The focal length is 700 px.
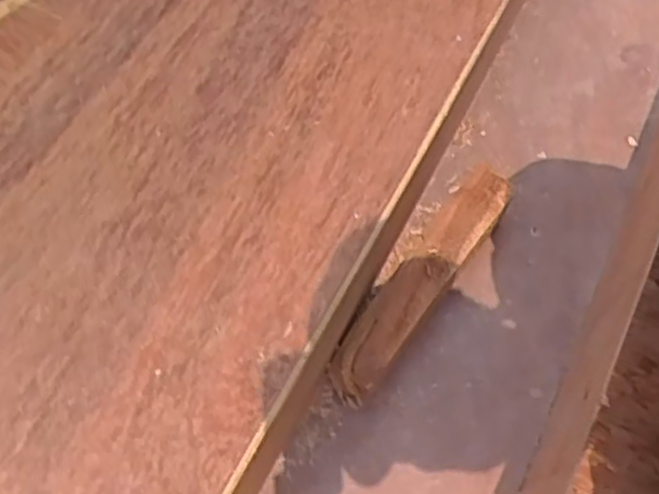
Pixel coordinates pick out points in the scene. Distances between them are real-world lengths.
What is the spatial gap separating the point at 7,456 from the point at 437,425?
358 mm

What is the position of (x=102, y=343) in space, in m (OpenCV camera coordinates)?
(-0.147, 0.062, 0.452)

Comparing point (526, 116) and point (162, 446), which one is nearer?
point (162, 446)

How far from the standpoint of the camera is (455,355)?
2.168ft

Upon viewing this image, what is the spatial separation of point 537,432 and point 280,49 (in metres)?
0.403

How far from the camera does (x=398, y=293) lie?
61.2 centimetres

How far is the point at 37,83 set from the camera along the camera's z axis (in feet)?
1.754

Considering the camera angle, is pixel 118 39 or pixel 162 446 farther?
pixel 118 39

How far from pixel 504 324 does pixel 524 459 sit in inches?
5.10

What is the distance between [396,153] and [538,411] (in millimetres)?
285

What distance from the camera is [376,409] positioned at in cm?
62.8

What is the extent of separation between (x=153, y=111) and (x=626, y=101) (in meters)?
0.567

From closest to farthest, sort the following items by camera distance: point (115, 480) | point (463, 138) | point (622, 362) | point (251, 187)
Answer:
point (115, 480) < point (622, 362) < point (251, 187) < point (463, 138)

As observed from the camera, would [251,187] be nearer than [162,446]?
No

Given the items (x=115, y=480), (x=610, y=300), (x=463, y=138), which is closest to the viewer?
(x=115, y=480)

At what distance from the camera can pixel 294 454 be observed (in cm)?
60.7

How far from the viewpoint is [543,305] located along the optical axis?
2.262 feet

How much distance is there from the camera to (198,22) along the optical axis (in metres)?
0.557

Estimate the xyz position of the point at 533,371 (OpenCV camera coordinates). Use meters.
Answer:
(0.192, 0.118, 0.657)

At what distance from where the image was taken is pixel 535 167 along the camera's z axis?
76.4 centimetres

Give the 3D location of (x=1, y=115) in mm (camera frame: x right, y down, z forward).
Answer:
(-248, -99, 526)

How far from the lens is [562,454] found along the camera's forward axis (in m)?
0.530

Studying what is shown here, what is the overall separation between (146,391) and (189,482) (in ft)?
0.210
